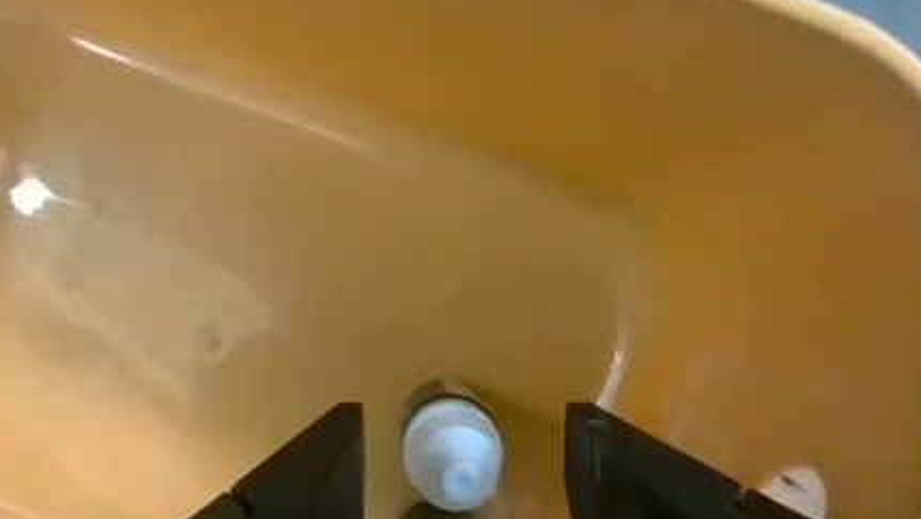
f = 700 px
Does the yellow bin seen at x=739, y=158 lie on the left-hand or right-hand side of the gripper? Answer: right
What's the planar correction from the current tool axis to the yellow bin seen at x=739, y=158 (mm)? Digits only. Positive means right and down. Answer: [42, -40]
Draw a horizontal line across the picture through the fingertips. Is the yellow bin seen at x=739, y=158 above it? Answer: yes
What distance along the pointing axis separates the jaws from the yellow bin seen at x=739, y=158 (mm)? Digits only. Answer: 15
